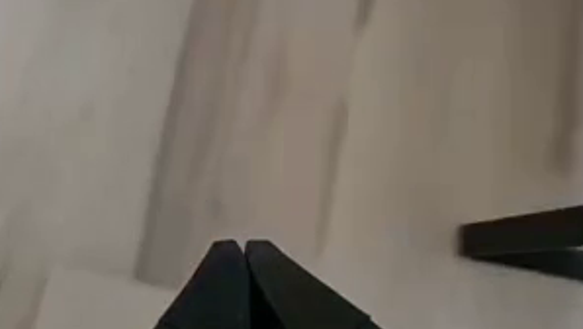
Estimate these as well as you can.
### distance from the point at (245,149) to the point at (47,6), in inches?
3 in

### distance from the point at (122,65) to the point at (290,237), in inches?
3 in

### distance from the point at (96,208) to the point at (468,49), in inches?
6 in

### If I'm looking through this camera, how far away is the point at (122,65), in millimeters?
194 mm

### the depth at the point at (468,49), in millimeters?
243 mm

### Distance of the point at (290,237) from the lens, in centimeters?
20 cm

